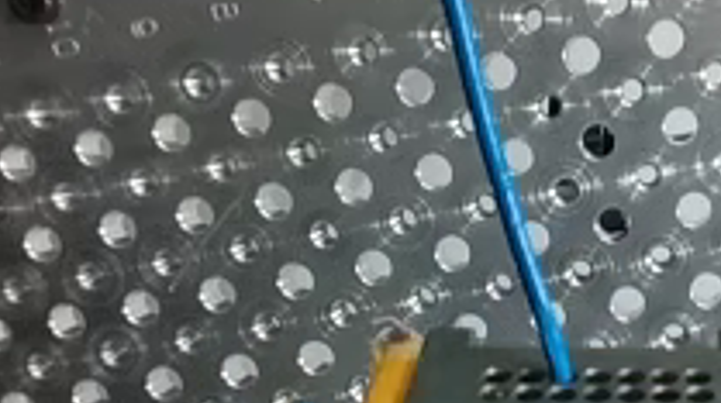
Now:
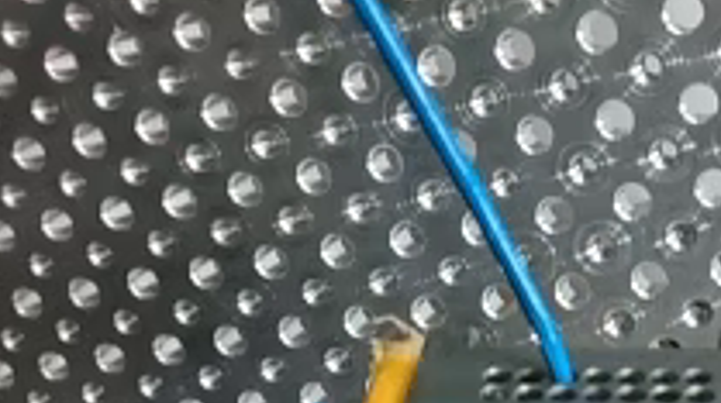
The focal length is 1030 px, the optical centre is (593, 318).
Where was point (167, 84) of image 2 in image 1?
out of view
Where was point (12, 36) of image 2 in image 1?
out of view
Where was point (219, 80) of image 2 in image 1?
out of view
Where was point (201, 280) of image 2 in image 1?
out of view
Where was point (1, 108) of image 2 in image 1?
out of view
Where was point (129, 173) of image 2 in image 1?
out of view
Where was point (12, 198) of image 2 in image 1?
out of view
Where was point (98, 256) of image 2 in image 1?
out of view
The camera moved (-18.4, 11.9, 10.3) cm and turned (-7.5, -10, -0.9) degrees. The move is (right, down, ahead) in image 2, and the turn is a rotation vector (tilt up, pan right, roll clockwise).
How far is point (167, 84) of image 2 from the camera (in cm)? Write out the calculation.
Same point in image 1: out of view, so can't triangulate
Depth ~ 26.4 cm
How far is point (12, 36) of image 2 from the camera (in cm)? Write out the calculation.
Same point in image 1: out of view, so can't triangulate
Depth ~ 27.0 cm
